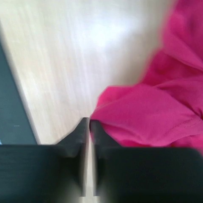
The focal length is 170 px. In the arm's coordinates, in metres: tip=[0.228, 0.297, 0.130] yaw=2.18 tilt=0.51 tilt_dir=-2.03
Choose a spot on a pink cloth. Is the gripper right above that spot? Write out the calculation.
Pink cloth: at (176, 97)
Going straight down, the gripper lands at: (110, 81)
Gap right in the image ~ 0.083 m
Gap up in the image ~ 0.007 m, after correcting for the viewing angle (in raw pixels, the point is below the landing spot)
Image right, in the arm's axes = (cos(yaw), sin(yaw)) = (cos(2.18), sin(2.18)) = (-0.572, 0.820)
Image up, in the arm's axes = (-sin(yaw), cos(yaw)) = (-0.820, -0.572)
Move = gap right * image right + gap up * image up = 0.083 * (-0.572, 0.820) + 0.007 * (-0.820, -0.572) = (-0.053, 0.064) m
Target = tip + move = (0.228, 0.297) + (-0.053, 0.064) = (0.175, 0.361) m
Distance to move = sqrt((-0.053)**2 + 0.064**2) = 0.083 m
Lined up (within 0.02 m)? 0.083 >= 0.02, so no
